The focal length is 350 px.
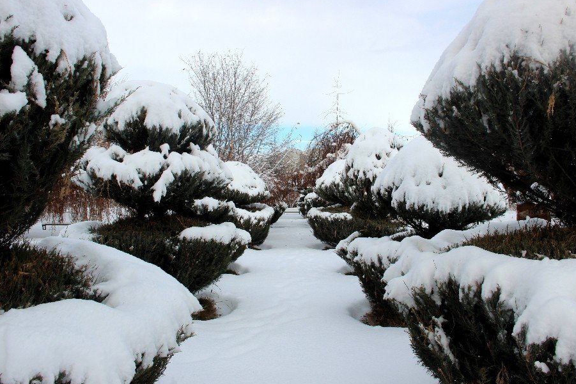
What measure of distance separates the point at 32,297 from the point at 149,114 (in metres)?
4.59

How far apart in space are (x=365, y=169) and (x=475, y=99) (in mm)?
6106

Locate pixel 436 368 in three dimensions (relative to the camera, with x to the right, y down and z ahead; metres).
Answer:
(0.95, 1.13, 2.27)

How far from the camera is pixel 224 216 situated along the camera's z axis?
7728 mm

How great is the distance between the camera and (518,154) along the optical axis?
2.48 metres

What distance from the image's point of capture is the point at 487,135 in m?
2.61

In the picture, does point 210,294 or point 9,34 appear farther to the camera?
point 210,294

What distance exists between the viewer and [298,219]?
23.6m

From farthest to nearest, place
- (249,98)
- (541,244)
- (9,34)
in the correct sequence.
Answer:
(249,98)
(541,244)
(9,34)

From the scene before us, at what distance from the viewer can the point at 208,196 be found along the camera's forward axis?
24.0ft

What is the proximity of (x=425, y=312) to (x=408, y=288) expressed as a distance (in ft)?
0.67

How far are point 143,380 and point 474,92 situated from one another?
2853 mm

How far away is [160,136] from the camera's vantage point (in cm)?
590

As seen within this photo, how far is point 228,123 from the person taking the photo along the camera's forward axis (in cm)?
2139

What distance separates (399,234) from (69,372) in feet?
14.5

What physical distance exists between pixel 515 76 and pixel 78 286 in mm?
3091

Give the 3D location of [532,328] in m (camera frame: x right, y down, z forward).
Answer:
(1.04, 0.58, 1.50)

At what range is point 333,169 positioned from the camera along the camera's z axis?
14.0 metres

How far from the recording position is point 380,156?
362 inches

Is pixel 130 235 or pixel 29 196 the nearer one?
pixel 29 196

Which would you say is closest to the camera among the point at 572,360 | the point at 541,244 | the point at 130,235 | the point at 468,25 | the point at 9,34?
the point at 572,360

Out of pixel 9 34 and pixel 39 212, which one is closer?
pixel 9 34

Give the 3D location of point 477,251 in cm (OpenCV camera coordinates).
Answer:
(119, 37, 222)
